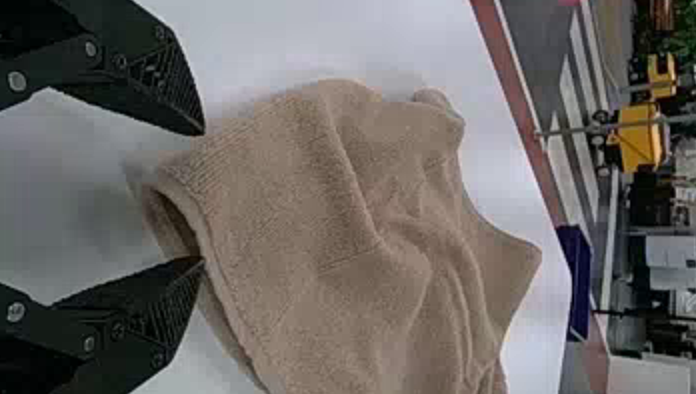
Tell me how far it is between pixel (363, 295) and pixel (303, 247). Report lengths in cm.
around 5.7 cm
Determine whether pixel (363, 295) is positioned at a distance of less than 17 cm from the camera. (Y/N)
N
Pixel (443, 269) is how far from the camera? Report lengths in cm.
around 33.1 cm
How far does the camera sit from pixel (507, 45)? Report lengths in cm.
around 302.1 cm
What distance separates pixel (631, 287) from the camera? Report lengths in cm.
around 778.2 cm
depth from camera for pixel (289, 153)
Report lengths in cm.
around 25.0 cm
